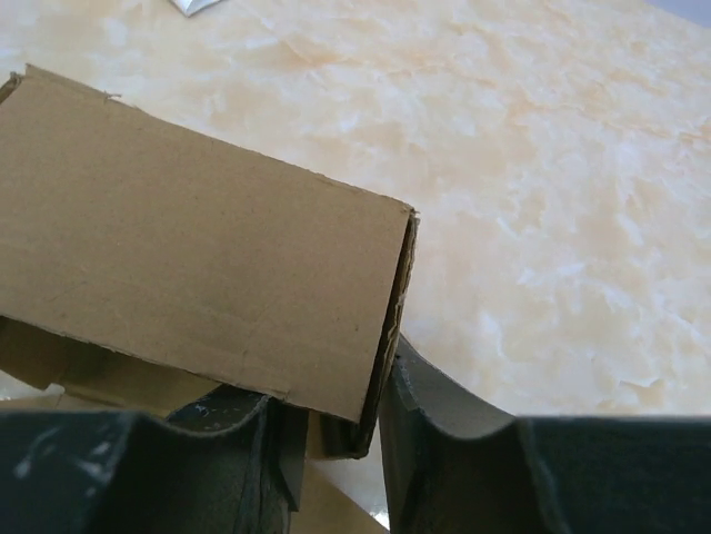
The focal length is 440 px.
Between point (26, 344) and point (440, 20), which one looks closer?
point (26, 344)

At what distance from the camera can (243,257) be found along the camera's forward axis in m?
0.097

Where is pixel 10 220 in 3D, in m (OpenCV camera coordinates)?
(-0.072, -0.010, 0.090)

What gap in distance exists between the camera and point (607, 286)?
261mm

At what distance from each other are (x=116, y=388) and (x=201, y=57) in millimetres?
205

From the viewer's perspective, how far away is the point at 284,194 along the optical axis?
0.107m

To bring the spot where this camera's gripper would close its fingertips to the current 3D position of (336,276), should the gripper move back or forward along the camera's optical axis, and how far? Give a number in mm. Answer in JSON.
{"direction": "back", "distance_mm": 49}

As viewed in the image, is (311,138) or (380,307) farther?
(311,138)

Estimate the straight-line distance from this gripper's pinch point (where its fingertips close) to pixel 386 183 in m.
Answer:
0.132

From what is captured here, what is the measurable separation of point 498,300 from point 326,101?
0.529ft

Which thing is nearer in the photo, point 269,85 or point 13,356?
point 13,356

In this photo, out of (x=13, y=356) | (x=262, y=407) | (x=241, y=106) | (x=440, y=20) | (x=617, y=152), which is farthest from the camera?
(x=440, y=20)

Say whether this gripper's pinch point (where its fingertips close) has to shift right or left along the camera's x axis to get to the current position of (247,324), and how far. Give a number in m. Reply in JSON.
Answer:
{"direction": "left", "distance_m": 0.019}

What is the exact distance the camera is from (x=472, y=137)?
11.40 inches

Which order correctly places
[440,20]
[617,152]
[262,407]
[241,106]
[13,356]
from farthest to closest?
[440,20] → [617,152] → [241,106] → [13,356] → [262,407]

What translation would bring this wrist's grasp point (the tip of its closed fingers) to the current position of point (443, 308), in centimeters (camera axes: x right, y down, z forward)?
(5.0, 0.0, 8.1)

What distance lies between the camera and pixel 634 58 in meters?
0.377

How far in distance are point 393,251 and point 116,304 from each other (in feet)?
0.202

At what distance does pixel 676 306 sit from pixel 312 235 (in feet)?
0.872

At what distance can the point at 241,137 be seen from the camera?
24.9cm

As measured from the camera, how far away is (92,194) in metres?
0.097

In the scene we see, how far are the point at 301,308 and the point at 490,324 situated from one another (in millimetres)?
163

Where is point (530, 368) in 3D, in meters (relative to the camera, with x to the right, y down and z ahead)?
(0.091, 0.051, 0.226)

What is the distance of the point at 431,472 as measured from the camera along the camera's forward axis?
0.056 meters

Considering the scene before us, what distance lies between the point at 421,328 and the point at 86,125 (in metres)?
0.167

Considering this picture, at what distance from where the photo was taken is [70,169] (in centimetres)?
9.8

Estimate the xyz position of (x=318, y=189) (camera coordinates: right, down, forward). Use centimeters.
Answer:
(-0.9, -2.0, 10.9)
